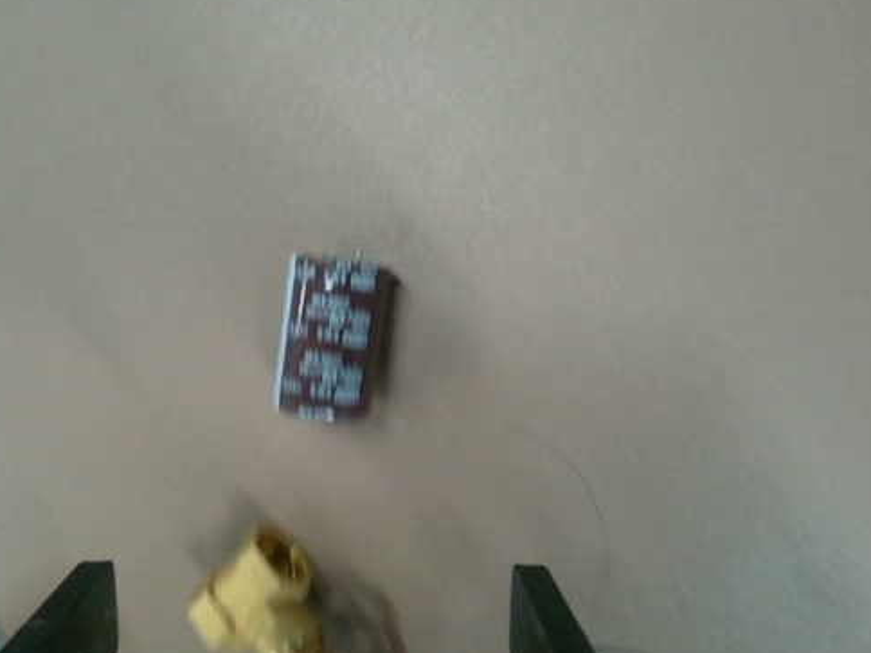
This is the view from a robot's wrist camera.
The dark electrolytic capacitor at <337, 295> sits 8.2 centimetres from the gripper's fingertips.
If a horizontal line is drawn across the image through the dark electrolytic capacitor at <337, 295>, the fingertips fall below it.
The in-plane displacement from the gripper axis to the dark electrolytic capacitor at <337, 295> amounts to 0.5 centimetres to the right and 7.2 centimetres up.
